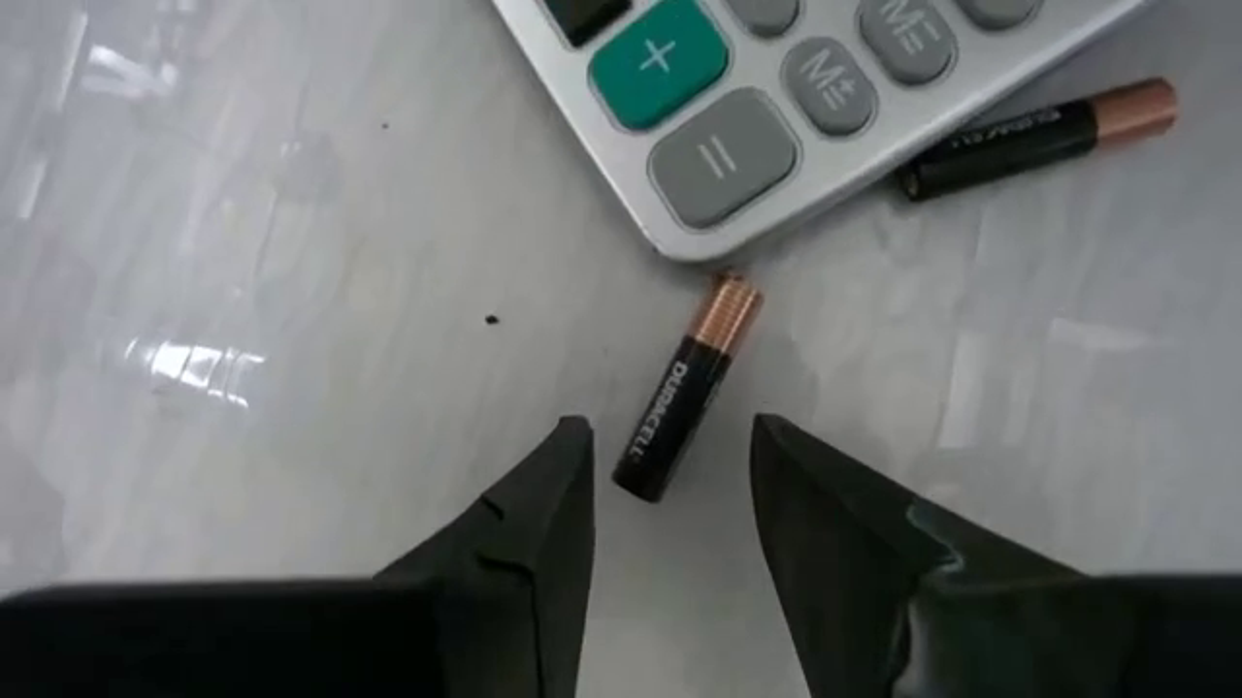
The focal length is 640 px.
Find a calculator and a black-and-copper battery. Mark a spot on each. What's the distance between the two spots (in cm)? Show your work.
Calculator: pixel (777, 97), depth ≈ 10.8 cm
Black-and-copper battery: pixel (680, 390), depth ≈ 11.4 cm
Difference in the image plane ≈ 5.3 cm
Depth difference = 11.4 − 10.8 = 0.6 cm
Straight-line distance = √(difference in the image plane² + depth difference²) = √(5.3² + 0.6²) = 5.3 cm
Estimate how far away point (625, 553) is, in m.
0.120
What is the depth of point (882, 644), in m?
0.065
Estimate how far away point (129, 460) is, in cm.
13.8
